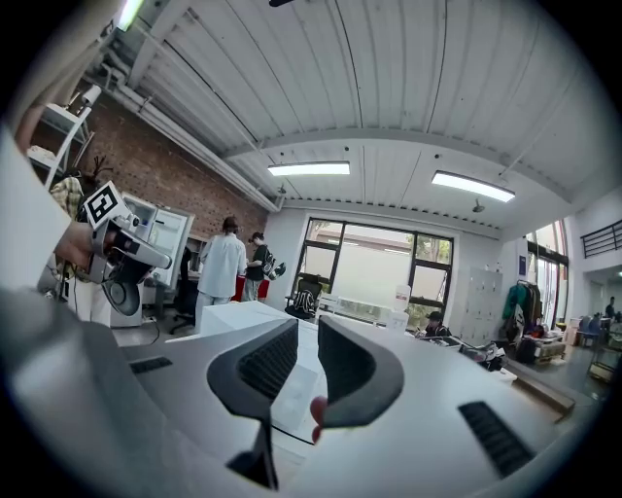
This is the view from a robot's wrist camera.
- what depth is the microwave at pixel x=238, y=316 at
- 0.47 meters
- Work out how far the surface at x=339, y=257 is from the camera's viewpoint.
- 3.43 meters
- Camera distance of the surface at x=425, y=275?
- 2.74 meters
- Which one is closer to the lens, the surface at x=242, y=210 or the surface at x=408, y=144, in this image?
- The surface at x=408, y=144
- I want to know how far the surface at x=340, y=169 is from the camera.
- 1.69 meters
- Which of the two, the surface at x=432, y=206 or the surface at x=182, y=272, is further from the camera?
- The surface at x=432, y=206
